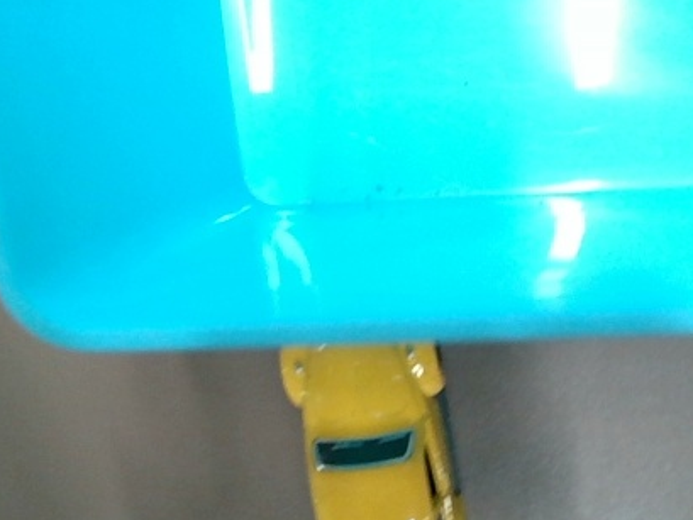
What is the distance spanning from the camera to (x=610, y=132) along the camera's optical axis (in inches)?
7.12

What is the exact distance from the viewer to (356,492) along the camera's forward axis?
0.184m

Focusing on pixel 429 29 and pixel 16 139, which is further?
pixel 429 29

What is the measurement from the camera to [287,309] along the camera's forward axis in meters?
0.126

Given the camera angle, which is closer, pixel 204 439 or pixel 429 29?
pixel 429 29

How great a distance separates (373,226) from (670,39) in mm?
94

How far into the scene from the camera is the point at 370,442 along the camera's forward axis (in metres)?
0.186

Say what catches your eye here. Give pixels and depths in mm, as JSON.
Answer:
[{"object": "car", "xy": [376, 485], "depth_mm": 183}]

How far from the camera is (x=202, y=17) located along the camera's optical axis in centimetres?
17.9

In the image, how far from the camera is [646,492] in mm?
202

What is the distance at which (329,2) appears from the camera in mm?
187

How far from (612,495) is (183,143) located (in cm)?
17.0

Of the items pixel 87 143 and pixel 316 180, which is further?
pixel 316 180

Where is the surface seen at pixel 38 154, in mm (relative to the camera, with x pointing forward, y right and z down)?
(118, -52, -18)

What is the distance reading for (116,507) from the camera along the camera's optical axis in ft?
0.773

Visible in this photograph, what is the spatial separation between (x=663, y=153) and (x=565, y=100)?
0.102ft

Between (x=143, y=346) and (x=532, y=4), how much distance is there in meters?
0.134

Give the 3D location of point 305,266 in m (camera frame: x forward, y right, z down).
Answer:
(0.148, -0.009, 0.002)
